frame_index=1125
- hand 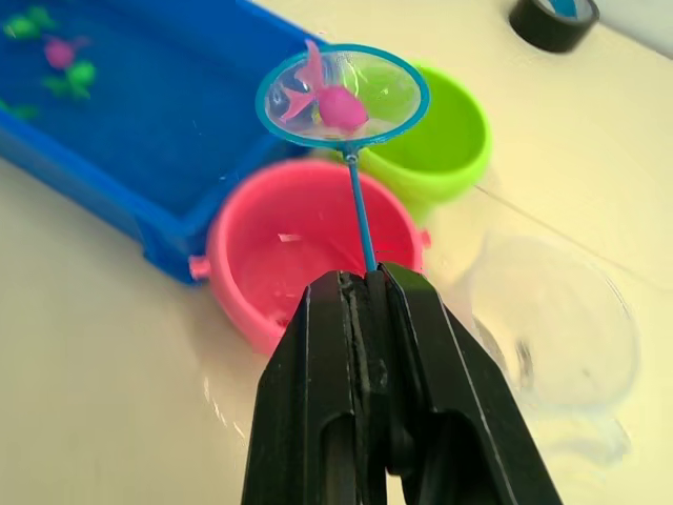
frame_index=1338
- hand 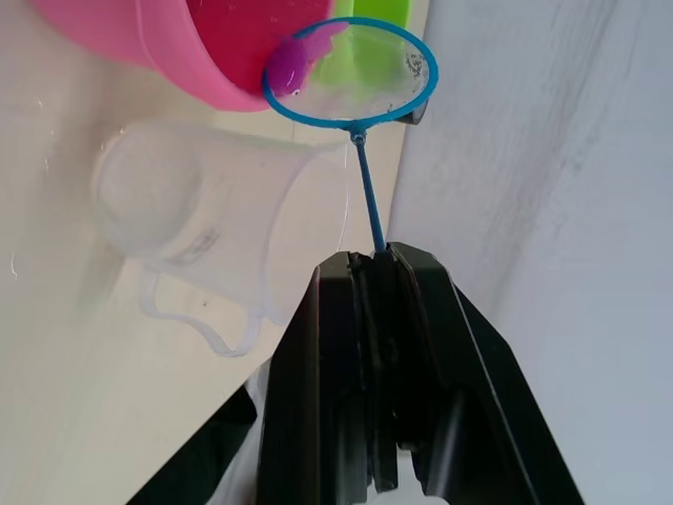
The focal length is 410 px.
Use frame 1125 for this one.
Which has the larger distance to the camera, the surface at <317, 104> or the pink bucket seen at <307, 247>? pink bucket seen at <307, 247>
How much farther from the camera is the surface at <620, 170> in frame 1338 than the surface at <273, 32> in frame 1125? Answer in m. 0.290
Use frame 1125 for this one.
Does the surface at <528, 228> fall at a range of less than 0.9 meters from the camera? yes
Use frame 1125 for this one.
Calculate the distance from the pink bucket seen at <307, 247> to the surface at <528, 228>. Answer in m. 0.208
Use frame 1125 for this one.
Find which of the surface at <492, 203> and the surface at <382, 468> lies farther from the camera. surface at <492, 203>
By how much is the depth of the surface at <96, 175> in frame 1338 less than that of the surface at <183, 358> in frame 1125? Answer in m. 0.039
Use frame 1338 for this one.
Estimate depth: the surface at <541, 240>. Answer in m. 0.696
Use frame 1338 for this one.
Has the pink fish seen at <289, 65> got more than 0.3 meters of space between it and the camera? no
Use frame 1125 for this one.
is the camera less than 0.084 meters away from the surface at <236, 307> no
